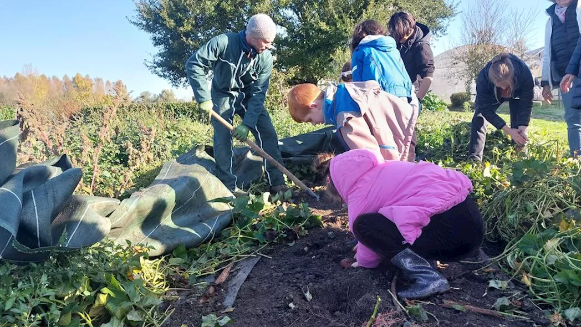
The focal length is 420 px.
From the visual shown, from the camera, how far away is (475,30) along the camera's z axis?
20270mm

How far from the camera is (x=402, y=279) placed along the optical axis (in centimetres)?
217

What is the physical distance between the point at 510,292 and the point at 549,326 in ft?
0.93

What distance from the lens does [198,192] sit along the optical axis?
3.09 metres

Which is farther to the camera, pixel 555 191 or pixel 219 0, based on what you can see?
pixel 219 0

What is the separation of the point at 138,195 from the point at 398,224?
160cm

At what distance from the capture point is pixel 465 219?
6.57 feet

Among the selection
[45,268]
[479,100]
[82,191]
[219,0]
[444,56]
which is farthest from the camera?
[444,56]

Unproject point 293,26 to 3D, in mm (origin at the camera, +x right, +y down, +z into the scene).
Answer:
(134, -6037, 18872)

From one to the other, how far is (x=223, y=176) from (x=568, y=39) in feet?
11.0

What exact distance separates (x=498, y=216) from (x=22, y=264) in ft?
8.34

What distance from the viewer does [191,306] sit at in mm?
2121

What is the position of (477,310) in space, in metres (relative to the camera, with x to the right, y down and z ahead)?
(0.83, 0.66, 1.88)

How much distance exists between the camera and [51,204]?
6.60 feet

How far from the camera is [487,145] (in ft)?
14.2

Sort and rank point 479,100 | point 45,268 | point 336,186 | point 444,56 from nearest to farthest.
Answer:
point 45,268 → point 336,186 → point 479,100 → point 444,56

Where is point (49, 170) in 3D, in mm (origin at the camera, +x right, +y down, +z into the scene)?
(-1258, 37, 2223)

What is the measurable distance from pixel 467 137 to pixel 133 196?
3538 mm

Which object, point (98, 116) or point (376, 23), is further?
point (98, 116)

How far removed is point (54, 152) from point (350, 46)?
9.66ft

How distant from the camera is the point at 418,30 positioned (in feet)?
13.6

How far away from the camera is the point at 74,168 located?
220 centimetres

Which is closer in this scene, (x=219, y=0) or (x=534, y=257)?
(x=534, y=257)
